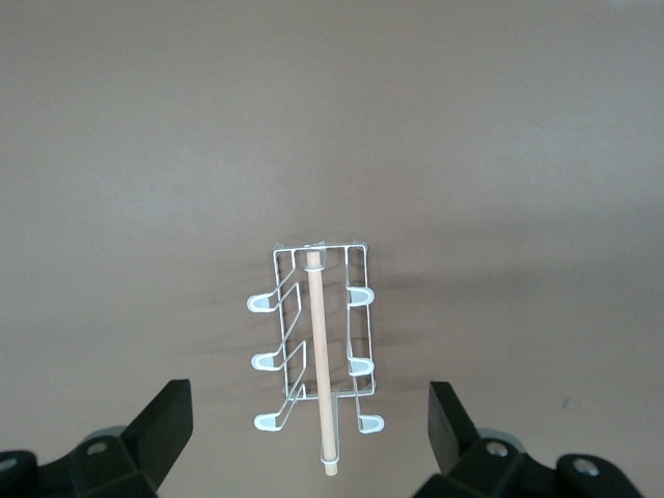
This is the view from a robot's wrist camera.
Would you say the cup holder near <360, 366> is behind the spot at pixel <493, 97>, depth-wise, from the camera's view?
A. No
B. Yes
A
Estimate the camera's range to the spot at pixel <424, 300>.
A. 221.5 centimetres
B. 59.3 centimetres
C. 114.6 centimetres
B
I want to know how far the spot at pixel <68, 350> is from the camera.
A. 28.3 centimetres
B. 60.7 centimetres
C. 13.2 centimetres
B
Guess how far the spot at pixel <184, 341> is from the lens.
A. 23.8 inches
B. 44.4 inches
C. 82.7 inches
A
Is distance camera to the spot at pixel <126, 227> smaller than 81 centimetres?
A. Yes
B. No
A
